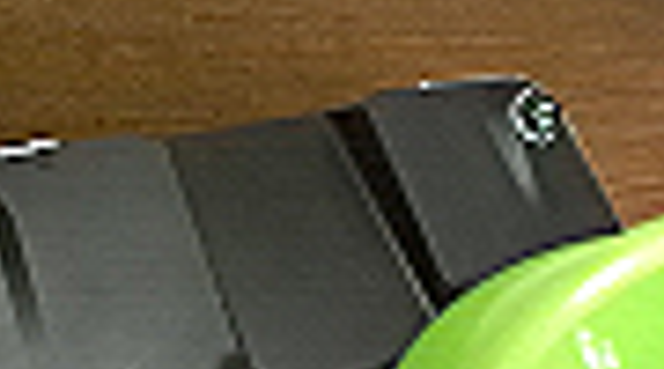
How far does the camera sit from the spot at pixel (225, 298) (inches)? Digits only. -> 18.3
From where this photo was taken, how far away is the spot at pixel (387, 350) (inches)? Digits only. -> 20.8
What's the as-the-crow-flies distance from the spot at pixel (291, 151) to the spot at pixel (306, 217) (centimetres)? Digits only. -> 7.2
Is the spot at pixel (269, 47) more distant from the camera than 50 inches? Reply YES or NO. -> NO
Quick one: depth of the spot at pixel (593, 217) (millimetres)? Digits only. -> 665
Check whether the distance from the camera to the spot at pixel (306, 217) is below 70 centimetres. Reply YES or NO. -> YES
